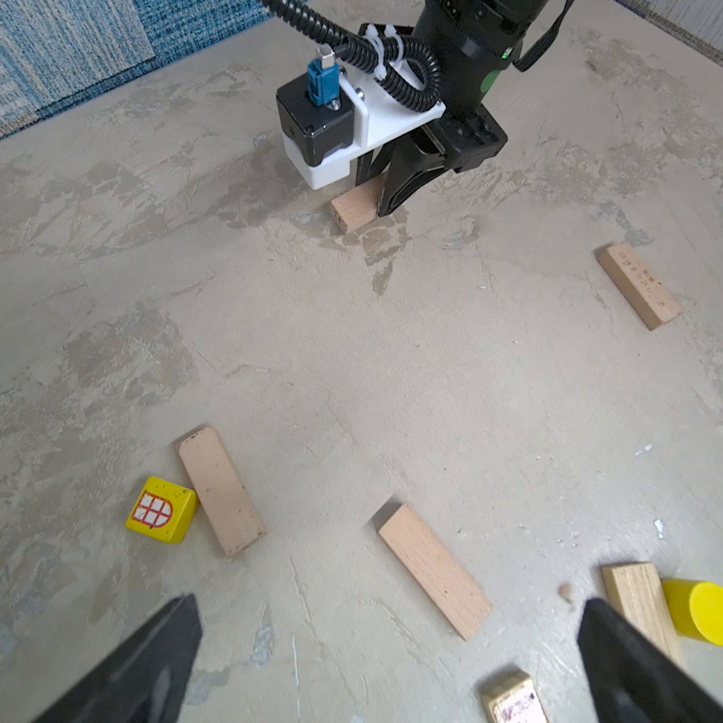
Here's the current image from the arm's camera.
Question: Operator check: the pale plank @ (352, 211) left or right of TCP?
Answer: left

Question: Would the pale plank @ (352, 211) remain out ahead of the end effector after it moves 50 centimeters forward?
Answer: no

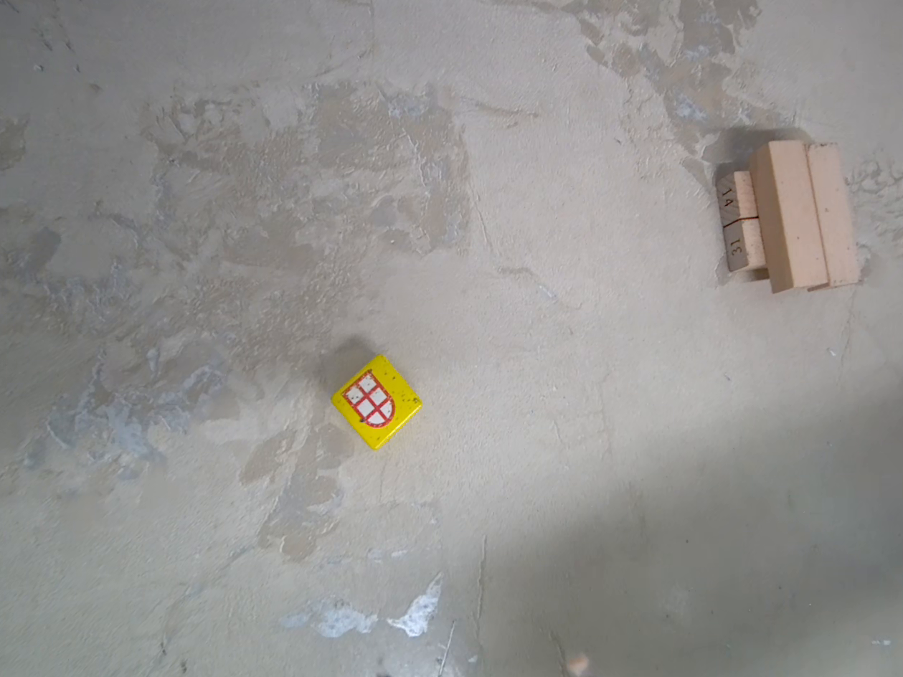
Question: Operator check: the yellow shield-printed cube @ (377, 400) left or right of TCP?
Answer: left

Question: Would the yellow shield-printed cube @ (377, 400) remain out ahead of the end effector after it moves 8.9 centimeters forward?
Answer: yes

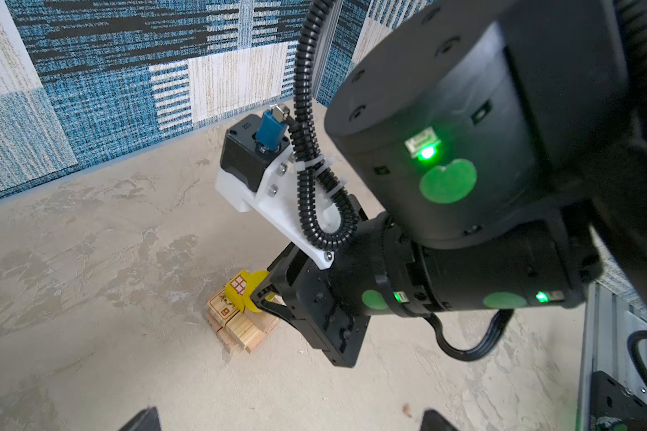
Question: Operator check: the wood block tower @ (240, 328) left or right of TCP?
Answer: left

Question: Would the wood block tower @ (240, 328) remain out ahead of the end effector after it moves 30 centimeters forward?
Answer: no

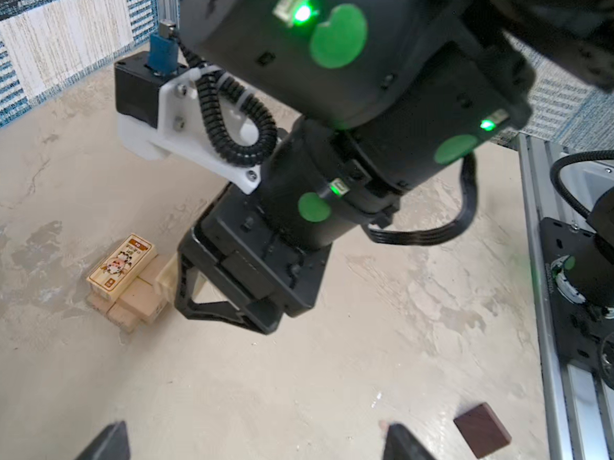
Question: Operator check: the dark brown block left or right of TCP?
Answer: right

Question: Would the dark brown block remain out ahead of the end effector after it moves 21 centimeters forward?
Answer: no

